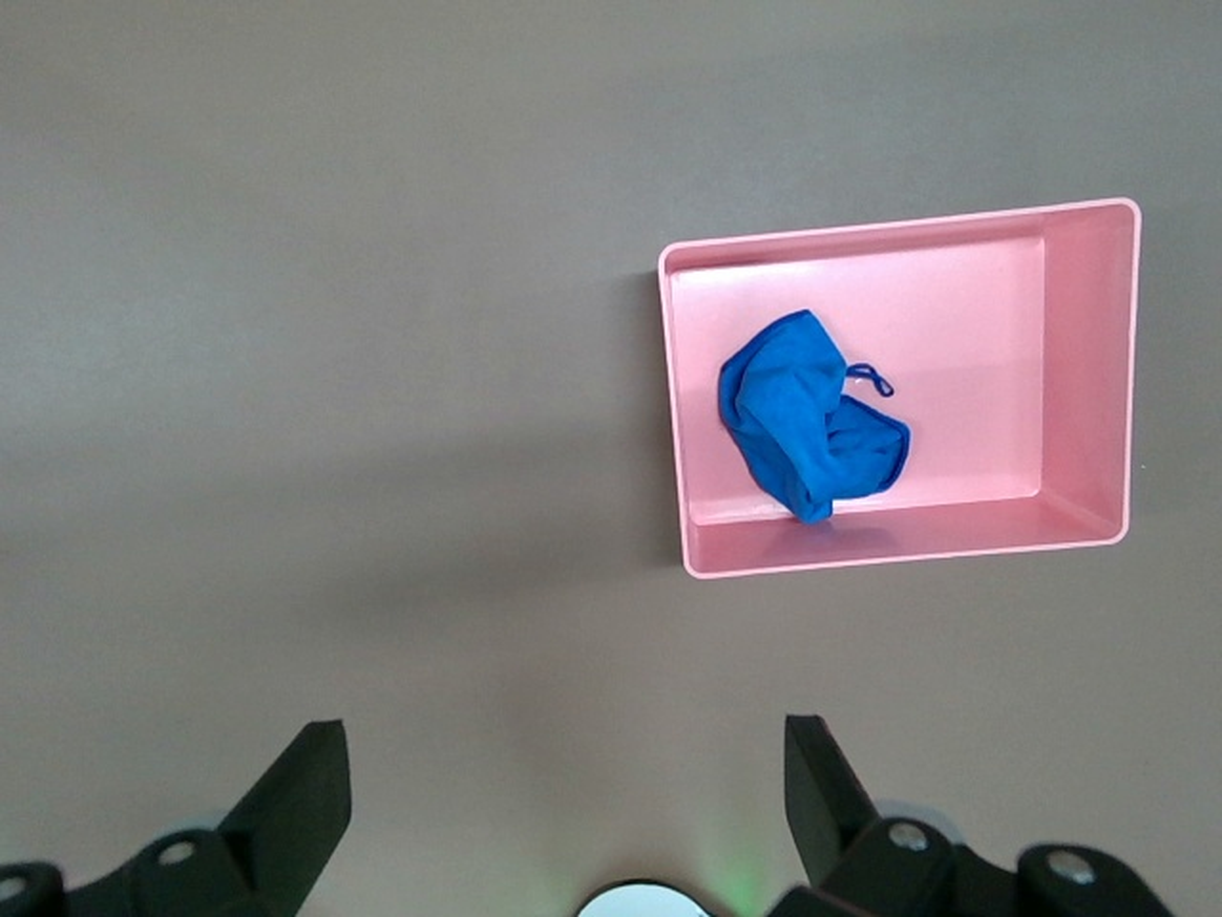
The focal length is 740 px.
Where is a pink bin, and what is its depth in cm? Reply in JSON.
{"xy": [1089, 363], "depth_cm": 54.5}
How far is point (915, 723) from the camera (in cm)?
67.3
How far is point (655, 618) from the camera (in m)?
0.661
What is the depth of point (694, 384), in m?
0.617
